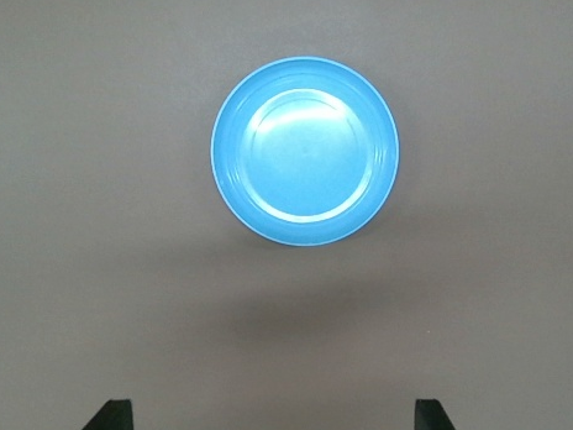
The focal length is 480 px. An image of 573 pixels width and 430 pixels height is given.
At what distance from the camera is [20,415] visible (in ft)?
1.903

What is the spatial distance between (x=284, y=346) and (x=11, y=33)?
0.450m

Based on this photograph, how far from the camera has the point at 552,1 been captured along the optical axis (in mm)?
500

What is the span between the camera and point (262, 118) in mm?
516

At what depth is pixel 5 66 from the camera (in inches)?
20.39

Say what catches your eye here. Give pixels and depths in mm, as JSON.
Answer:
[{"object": "blue plate", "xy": [306, 151], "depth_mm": 522}]

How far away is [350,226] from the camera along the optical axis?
520 mm

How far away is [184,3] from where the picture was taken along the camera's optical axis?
0.506 metres

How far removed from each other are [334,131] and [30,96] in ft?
1.073

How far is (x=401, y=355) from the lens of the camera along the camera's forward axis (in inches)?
22.15

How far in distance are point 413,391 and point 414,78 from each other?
0.366m

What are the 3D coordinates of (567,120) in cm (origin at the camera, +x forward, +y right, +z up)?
(51.9, 31.2, 10.5)

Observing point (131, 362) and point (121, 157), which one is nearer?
point (121, 157)

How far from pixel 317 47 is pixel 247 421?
44.3cm

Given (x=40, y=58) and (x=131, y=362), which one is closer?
(x=40, y=58)

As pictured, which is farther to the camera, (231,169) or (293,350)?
(293,350)

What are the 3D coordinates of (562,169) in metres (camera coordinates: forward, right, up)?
(0.527, 0.312, 0.051)

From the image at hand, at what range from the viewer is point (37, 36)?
513 millimetres
